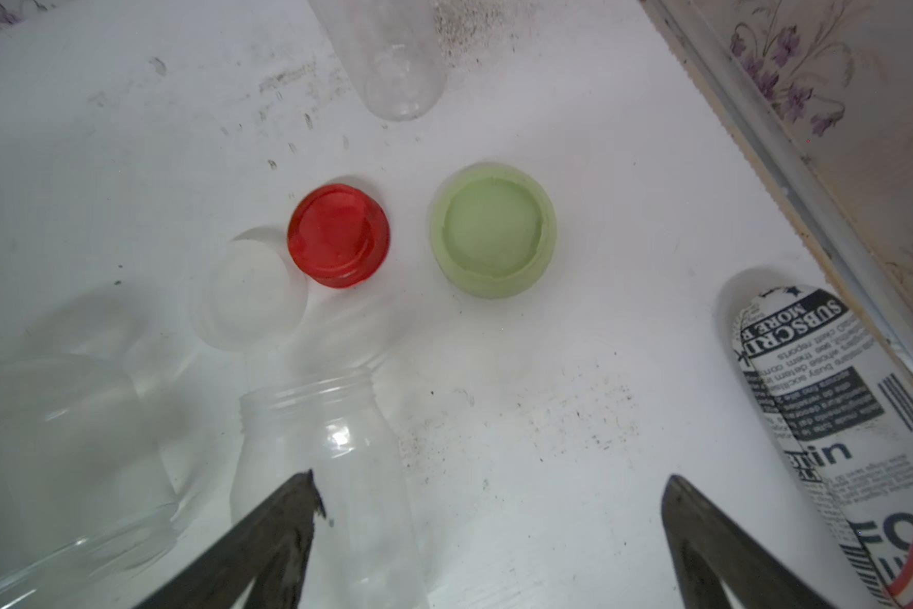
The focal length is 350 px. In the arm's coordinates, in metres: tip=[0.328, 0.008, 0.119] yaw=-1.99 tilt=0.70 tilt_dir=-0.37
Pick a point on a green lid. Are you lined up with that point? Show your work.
Green lid: at (494, 227)
Spot straight below the gripper: (495, 436)
Error right in the image ≈ 0.000 m
Error up in the image ≈ 0.120 m
Image right, in the arm's axes = (cos(yaw), sin(yaw)) = (cos(-1.99), sin(-1.99)) = (-0.407, -0.913)
Image up, in the arm's axes = (-sin(yaw), cos(yaw)) = (0.913, -0.407)
Move = error right · image right + error up · image up = 0.000 · (-0.407, -0.913) + 0.120 · (0.913, -0.407) = (0.110, -0.049) m
Goal = tip + move = (0.328, 0.008) + (0.110, -0.049) = (0.438, -0.041) m
Length of the move = √(0.110² + (-0.049)²) = 0.120 m
Lined up (within 0.02 m)? 0.120 ≥ 0.02, so no
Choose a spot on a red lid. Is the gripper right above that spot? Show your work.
Red lid: at (339, 227)
Spot straight below the gripper: (495, 436)
Error right in the image ≈ -0.099 m
Error up in the image ≈ 0.118 m
Image right, in the arm's axes = (cos(yaw), sin(yaw)) = (cos(-1.99), sin(-1.99)) = (-0.407, -0.913)
Image up, in the arm's axes = (-sin(yaw), cos(yaw)) = (0.913, -0.407)
Move = error right · image right + error up · image up = -0.099 · (-0.407, -0.913) + 0.118 · (0.913, -0.407) = (0.148, 0.042) m
Goal = tip + move = (0.328, 0.008) + (0.148, 0.042) = (0.476, 0.050) m
Length of the move = √(0.148² + 0.042²) = 0.154 m
Lined up (within 0.02 m)? 0.154 ≥ 0.02, so no
